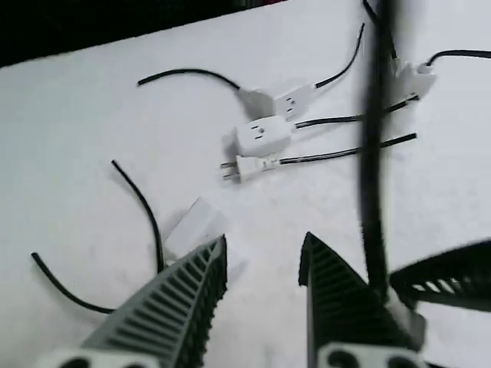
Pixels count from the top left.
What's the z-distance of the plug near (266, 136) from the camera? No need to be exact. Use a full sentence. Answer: From the lens, the plug near (266, 136) is about 29cm away.
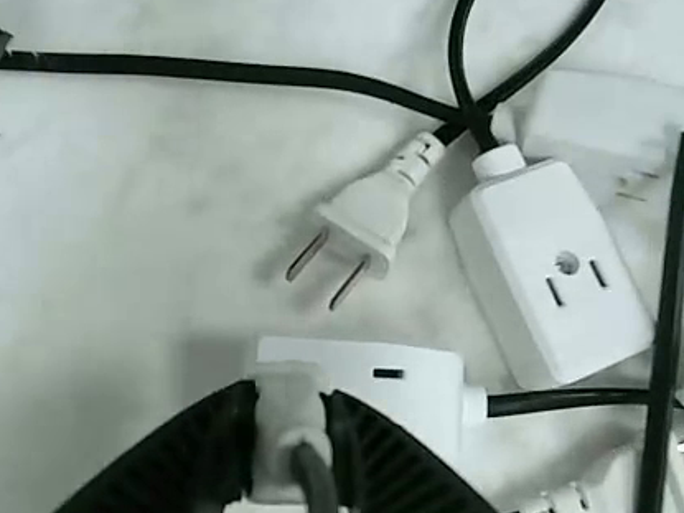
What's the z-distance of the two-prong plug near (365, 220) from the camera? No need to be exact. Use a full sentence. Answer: From the lens, the two-prong plug near (365, 220) is about 19cm away.
